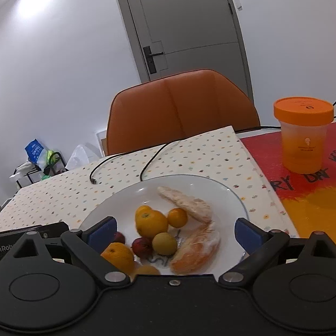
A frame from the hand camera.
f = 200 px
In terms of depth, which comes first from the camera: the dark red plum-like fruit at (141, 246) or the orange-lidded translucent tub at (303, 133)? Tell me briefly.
Pretty sure it's the dark red plum-like fruit.

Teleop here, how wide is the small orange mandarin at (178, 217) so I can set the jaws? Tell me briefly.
About 2.4 centimetres.

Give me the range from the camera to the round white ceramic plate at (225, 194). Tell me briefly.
Approximately 22.8 centimetres.

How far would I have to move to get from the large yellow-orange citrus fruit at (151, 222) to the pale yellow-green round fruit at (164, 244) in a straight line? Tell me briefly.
I'd say 3.1 centimetres.

